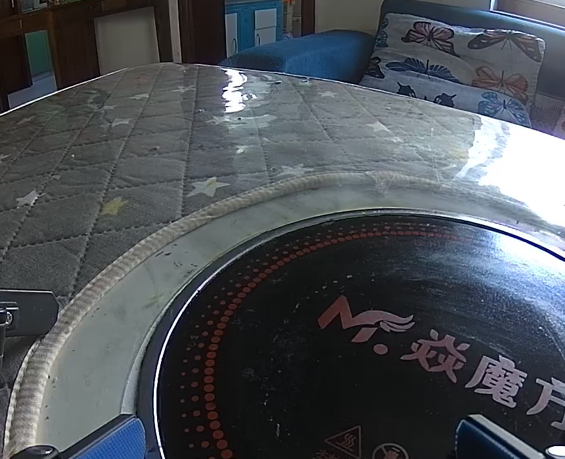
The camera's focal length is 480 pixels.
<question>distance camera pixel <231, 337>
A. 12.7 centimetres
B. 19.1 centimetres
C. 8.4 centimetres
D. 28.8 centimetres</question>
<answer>B.</answer>
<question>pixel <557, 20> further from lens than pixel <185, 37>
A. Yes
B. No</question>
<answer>B.</answer>
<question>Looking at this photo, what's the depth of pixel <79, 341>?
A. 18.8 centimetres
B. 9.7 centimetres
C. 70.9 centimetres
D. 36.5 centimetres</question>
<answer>A.</answer>
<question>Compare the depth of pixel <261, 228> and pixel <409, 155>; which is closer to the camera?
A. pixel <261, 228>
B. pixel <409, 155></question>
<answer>A.</answer>
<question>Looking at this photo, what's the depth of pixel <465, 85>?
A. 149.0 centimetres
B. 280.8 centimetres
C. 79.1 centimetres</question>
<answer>A.</answer>
